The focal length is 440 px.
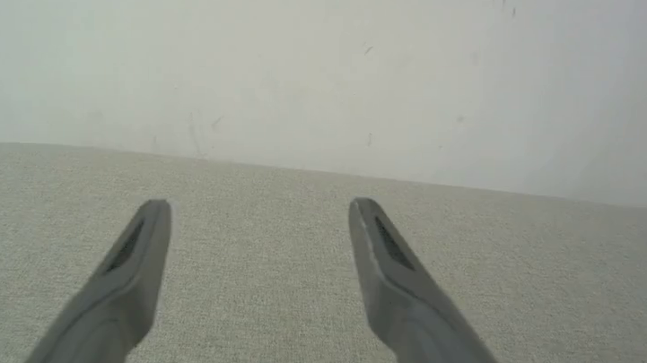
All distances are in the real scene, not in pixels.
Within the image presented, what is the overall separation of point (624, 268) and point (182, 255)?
1.237ft

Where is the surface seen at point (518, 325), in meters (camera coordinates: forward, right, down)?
(0.312, 0.132, 0.099)

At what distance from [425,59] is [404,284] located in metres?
0.59

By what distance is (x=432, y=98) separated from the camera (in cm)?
65.3

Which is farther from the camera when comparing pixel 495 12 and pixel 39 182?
pixel 495 12

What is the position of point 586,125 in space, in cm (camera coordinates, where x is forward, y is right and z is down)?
(68.7, 38.9, -8.4)

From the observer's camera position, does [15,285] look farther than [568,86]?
No

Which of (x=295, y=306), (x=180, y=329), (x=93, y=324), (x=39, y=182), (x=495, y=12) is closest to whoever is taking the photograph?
(x=93, y=324)

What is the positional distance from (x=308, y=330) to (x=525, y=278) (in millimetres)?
192

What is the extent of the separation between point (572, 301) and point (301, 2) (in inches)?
18.10

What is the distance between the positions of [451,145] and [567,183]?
0.667ft

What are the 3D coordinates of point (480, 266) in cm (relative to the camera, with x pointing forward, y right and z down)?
(36.8, 12.6, 6.9)

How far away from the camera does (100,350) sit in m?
0.07

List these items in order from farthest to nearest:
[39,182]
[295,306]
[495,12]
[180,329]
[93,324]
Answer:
1. [495,12]
2. [39,182]
3. [295,306]
4. [180,329]
5. [93,324]

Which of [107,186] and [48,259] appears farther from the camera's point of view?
[107,186]

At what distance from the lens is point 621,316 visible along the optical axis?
0.34m

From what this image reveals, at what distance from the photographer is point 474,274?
1.171 ft

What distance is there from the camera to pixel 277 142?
669mm

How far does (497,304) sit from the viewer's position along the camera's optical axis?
1.079 feet

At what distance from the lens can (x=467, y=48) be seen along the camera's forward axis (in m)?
0.62

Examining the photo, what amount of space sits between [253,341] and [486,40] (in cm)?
53.2

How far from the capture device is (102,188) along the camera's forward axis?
39.7 cm

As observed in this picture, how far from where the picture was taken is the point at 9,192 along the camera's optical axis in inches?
14.70
